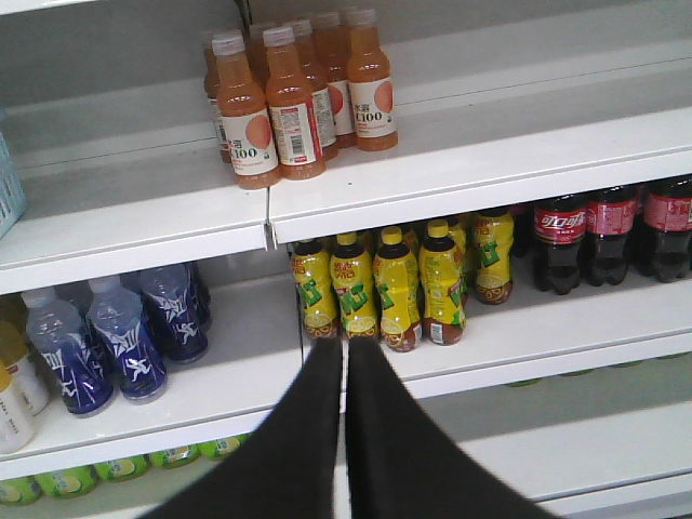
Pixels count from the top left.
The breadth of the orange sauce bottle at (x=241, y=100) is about 5.8 cm.
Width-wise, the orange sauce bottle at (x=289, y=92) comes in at 5.7 cm.
